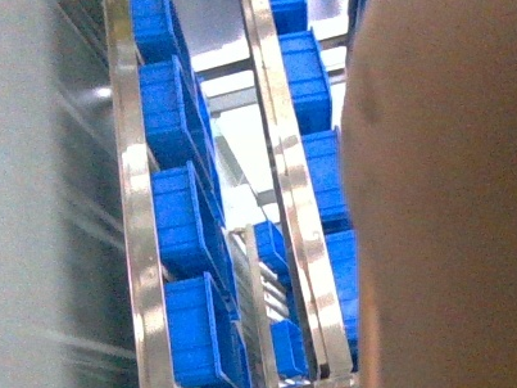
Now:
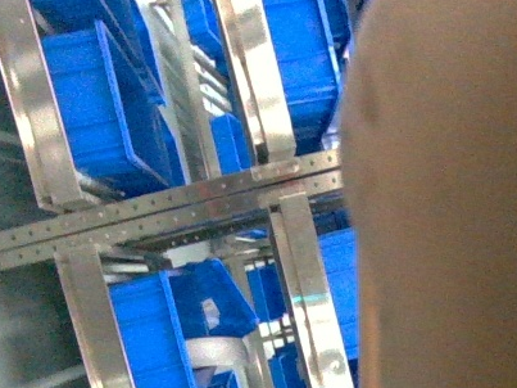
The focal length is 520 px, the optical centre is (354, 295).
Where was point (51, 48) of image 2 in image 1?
[170, 291]
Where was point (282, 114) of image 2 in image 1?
[343, 341]
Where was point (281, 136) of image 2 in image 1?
[340, 355]
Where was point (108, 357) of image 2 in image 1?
out of view
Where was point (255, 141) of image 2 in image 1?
[320, 361]
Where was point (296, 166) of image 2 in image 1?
[352, 381]
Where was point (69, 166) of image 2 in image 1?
[171, 381]
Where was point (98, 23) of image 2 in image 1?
[205, 274]
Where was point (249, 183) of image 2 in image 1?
out of view
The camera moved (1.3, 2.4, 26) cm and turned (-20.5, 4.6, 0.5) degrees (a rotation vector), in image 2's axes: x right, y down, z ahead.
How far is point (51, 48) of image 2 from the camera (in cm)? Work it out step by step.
Match in image 1: (170, 291)
Lens distortion: small
With the camera's turn undone = (170, 291) rotated by (20.5, -4.6, -0.5) degrees = (105, 94)
Shift in x = 105 - 51 = 54 px
Pixels from centre = 105 - 354 = -249 px
Depth = (focal length * move right - pixels from centre * move ahead) / shift = (520 * 1.3 - (-249) * 26) / 54 = (676 - (-6474)) / 54 = 7150 / 54 = 132.4 cm
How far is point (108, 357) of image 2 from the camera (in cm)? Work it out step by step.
Match in image 1: out of view, so can't triangulate
Depth by eye ~ 132.4 cm
